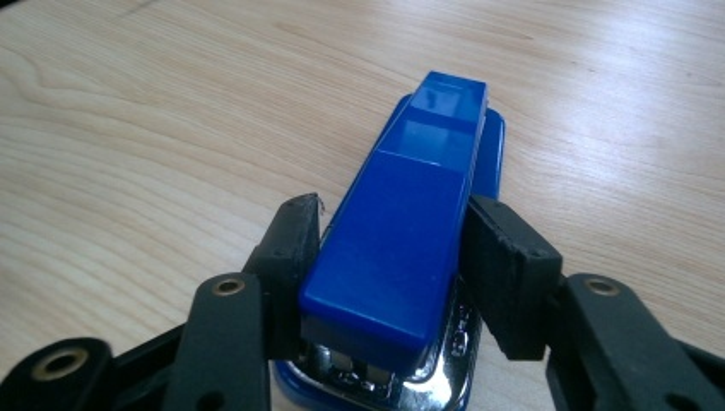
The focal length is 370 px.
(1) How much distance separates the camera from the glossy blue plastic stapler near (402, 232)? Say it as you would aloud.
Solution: eight centimetres
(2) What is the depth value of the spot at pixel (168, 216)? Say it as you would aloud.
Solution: fourteen centimetres
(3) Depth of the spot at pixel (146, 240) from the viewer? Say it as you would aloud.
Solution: fourteen centimetres
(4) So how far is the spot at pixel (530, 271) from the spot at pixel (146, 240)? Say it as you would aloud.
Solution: thirteen centimetres
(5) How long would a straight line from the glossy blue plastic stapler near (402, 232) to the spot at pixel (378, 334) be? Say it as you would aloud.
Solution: two centimetres
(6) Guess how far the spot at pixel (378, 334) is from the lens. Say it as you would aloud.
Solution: six centimetres
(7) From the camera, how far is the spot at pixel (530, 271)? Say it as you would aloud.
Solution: seven centimetres
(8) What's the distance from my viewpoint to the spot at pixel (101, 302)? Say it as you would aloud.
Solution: twelve centimetres
